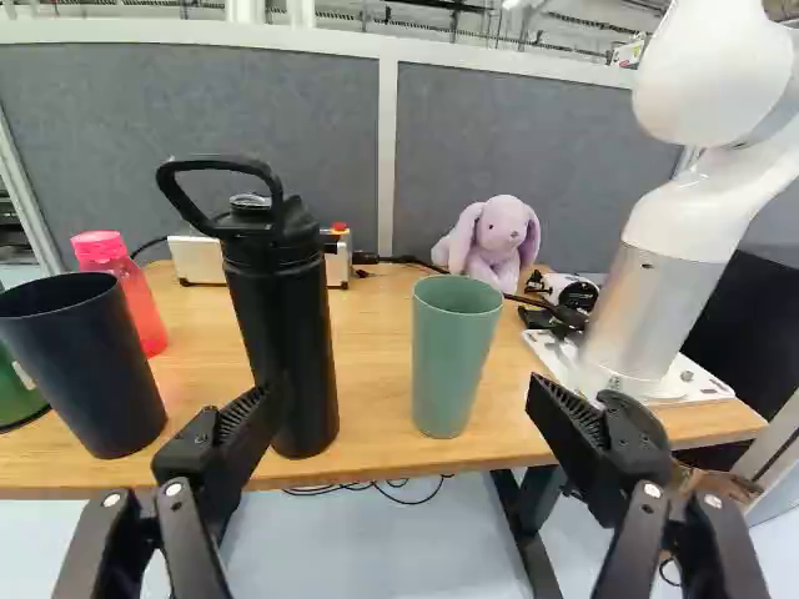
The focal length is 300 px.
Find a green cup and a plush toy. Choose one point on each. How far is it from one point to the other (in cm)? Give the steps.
Green cup: at (440, 355), depth ~ 27.6 cm
Plush toy: at (495, 237), depth ~ 62.4 cm
Offset in the image plane ~ 24.8 cm
Depth offset = 62.4 - 27.6 = 34.8 cm
Distance = sqrt(offset in the image plane**2 + depth offset**2) = sqrt(24.8**2 + 34.8**2) = 42.7 cm
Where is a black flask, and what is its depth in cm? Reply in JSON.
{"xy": [272, 256], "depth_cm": 19.9}
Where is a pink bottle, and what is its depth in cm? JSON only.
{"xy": [101, 250], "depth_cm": 33.7}
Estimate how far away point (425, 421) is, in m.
0.33
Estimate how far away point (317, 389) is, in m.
0.27
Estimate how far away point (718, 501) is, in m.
0.10
